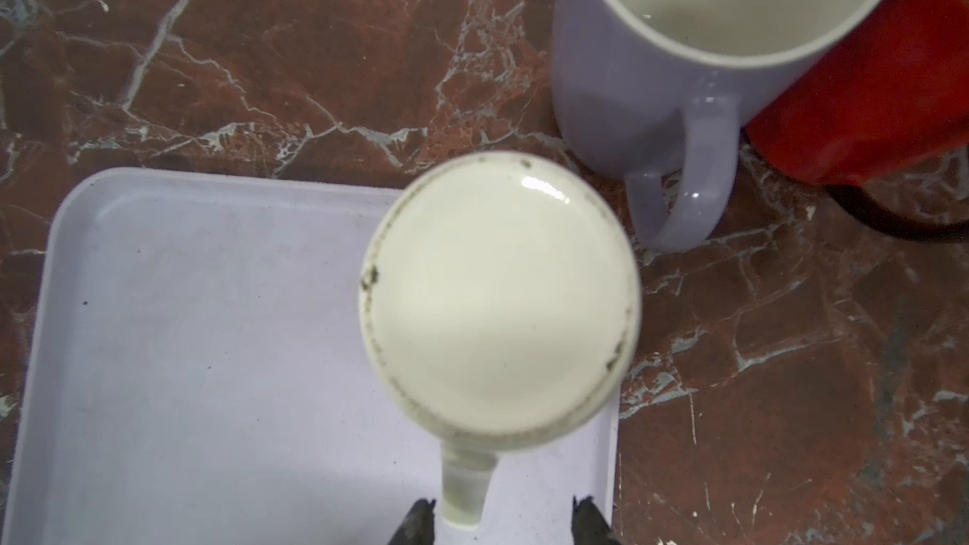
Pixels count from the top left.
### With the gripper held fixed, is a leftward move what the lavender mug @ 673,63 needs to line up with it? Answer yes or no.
Yes.

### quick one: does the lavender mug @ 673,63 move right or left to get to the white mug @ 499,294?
left

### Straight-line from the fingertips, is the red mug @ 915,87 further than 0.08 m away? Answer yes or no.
Yes.

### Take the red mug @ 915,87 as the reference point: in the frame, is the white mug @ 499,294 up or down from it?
down

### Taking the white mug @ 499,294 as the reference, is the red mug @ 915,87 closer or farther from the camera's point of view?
farther

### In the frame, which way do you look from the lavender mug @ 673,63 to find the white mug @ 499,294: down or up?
down

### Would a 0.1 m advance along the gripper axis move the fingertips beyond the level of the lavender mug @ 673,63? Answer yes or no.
Yes.

